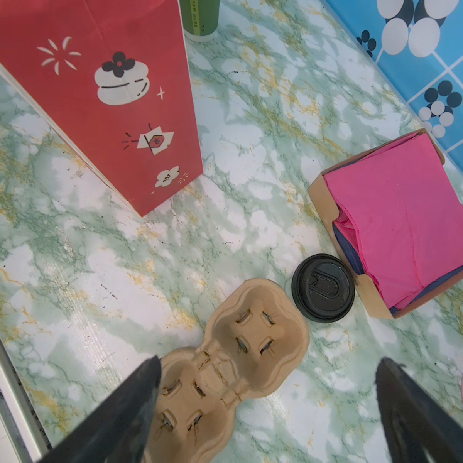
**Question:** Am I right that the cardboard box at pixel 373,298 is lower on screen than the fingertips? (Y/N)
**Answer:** N

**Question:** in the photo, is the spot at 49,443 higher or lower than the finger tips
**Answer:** lower

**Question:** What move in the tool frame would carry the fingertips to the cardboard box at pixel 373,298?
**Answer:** right by 154 mm / down by 155 mm / forward by 218 mm

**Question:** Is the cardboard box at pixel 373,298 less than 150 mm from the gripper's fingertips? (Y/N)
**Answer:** N

